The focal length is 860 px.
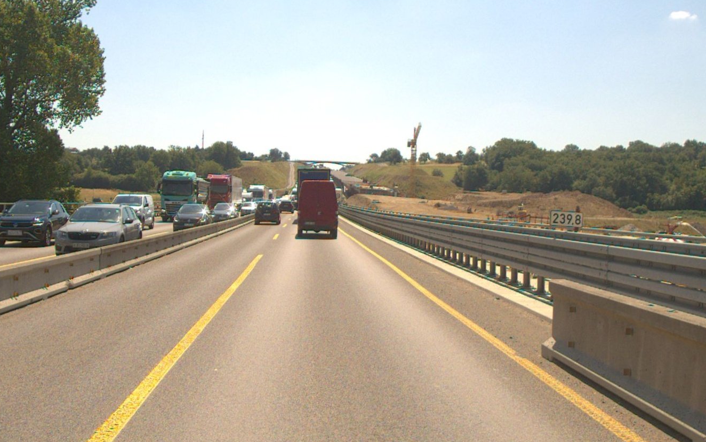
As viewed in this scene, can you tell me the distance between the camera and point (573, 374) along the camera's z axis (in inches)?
328

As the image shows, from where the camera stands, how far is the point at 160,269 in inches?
779

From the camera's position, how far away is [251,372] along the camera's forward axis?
26.3ft

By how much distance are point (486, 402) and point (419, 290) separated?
30.6ft

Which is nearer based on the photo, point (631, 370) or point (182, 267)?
point (631, 370)

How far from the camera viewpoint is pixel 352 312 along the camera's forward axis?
41.9ft

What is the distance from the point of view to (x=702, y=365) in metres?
6.06

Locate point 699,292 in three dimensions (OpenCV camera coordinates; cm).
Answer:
(353, 69, 900)

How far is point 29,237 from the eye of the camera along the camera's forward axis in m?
28.7

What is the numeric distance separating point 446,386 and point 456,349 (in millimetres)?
2121

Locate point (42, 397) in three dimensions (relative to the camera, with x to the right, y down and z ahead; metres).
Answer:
(-2.45, 1.33, 6.73)

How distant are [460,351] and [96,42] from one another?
73.4 metres

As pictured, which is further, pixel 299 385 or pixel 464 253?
pixel 464 253

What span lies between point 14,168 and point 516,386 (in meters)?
71.3

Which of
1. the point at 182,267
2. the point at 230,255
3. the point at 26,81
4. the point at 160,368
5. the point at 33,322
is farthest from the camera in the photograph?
the point at 26,81

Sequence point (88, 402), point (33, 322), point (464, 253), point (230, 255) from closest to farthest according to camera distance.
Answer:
point (88, 402)
point (33, 322)
point (464, 253)
point (230, 255)

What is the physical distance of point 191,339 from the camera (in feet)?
32.4

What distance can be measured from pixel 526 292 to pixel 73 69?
2614 inches

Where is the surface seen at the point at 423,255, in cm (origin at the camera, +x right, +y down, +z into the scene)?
(209, 100, 2590)

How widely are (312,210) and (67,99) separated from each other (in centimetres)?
4106

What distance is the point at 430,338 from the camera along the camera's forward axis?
10.4 meters

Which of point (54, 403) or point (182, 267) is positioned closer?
point (54, 403)

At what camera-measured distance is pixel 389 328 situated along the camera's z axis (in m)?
11.1
